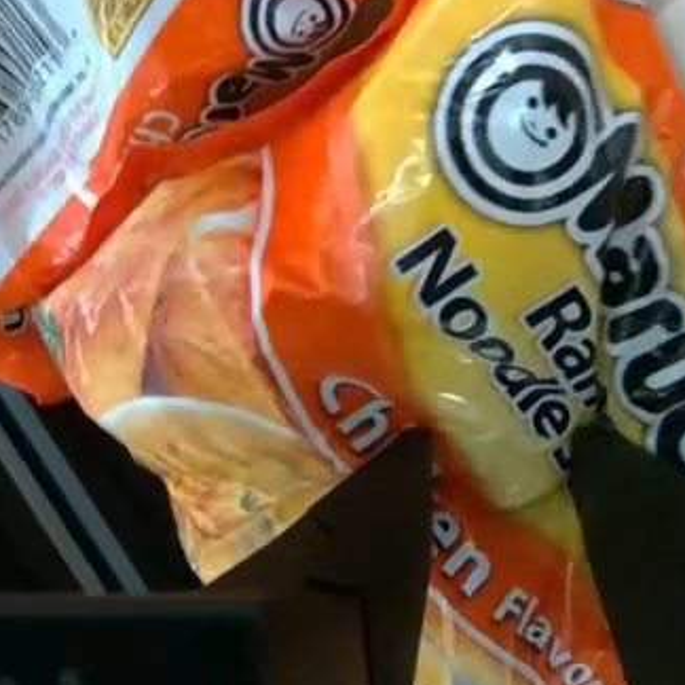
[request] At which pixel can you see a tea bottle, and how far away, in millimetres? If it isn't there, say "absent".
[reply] absent
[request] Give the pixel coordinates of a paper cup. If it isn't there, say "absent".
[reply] absent
